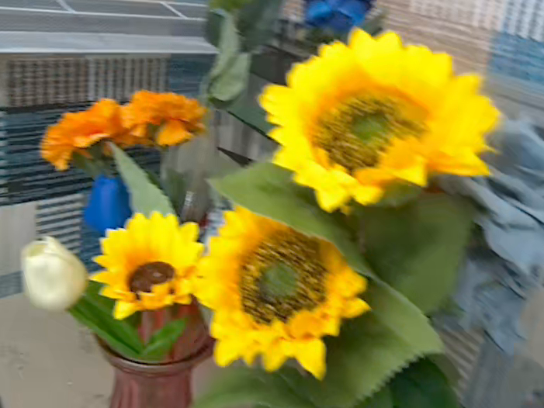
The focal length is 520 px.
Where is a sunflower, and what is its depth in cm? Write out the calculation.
Location: (372, 113)
Edge pixels: (274, 140), (480, 87)
Apparent span = sqrt((480 - 274)^2 + (140 - 87)^2) = 213 px
True span ≈ 9.1 cm
Depth = focal length * true span / apparent span = 520 * 9.1 / 213 = 22.2 cm
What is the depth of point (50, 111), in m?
0.774
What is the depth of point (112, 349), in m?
0.386
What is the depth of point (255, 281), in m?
0.275
